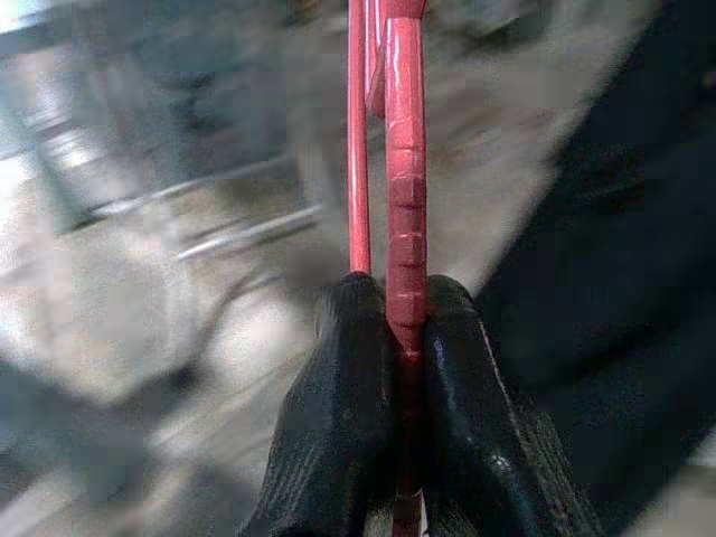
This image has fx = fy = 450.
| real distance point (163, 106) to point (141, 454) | 0.731 m |
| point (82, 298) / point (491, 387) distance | 1.103 m |
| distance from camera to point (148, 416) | 0.825 m |
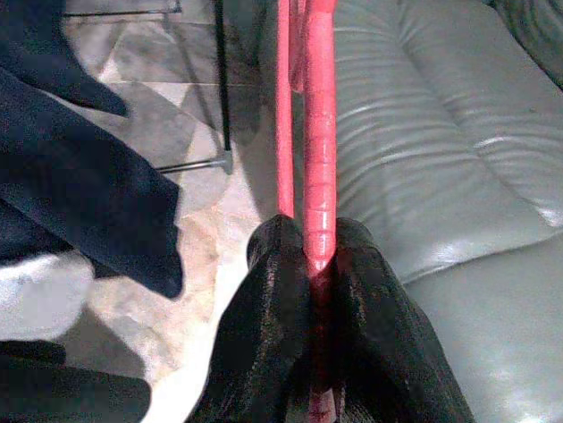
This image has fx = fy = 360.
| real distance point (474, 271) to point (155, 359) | 0.576 m |
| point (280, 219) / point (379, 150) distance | 0.424 m |
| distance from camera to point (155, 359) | 0.682 m |
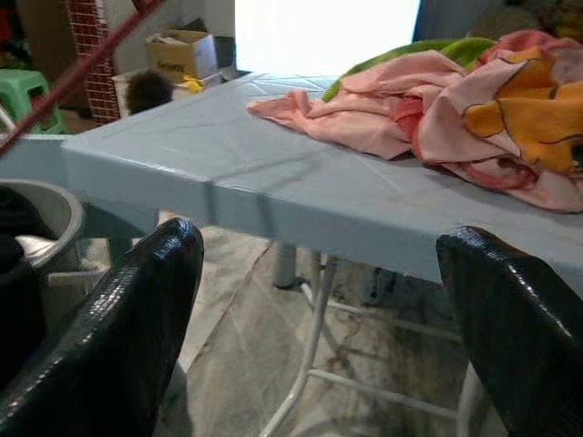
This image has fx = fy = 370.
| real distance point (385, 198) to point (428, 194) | 0.034 m |
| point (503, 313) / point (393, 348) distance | 1.067 m |
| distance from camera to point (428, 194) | 0.261 m |
